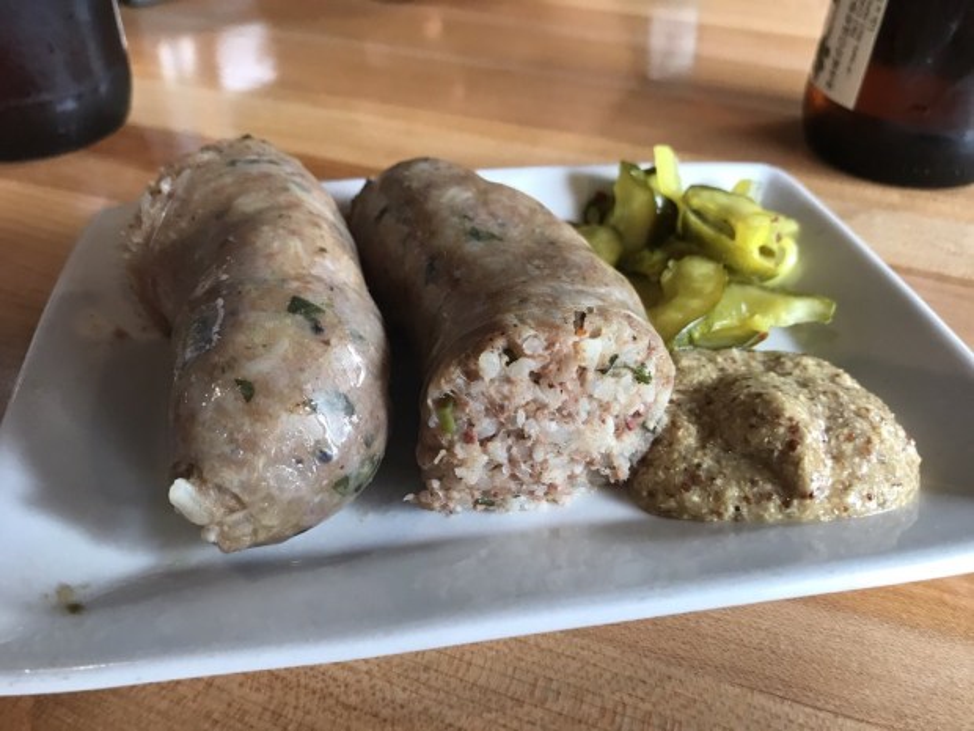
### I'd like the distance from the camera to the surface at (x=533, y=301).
244 millimeters

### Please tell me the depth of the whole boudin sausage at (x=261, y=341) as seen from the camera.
234 millimeters

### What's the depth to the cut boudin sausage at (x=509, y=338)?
238 millimeters

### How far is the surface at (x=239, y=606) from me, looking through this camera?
223 millimeters

